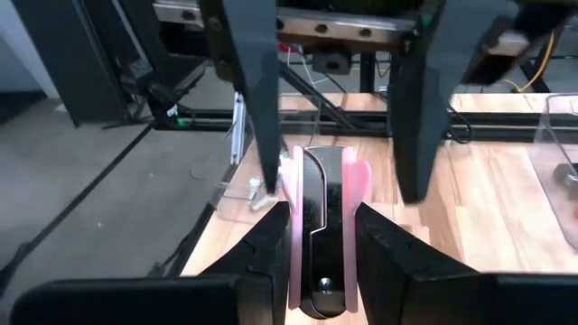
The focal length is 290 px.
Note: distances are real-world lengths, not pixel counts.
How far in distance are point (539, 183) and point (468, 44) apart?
1.670ft

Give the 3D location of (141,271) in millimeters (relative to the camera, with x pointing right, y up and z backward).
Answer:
(-749, -533, -1420)

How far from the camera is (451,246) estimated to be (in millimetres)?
419

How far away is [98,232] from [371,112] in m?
1.695

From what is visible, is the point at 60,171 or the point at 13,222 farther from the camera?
the point at 60,171

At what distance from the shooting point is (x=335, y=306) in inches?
3.62

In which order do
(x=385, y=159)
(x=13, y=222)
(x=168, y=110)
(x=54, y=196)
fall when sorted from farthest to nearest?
(x=54, y=196)
(x=13, y=222)
(x=168, y=110)
(x=385, y=159)

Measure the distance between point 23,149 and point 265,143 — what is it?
10.720ft

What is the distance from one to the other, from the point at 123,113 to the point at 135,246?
149.9 cm

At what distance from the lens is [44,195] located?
1.955 meters

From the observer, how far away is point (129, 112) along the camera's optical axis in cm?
256.0

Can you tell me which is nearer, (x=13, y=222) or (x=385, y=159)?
(x=385, y=159)

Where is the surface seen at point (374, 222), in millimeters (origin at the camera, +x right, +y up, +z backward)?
(24, -18, -86)

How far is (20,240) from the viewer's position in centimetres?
167.2

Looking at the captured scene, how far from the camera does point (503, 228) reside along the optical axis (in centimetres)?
42.9

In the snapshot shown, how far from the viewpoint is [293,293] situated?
0.093m

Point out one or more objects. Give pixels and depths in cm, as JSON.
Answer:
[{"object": "small pink-and-black stapler remover", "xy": [321, 221], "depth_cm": 9.6}]

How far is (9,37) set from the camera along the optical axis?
105.37 inches
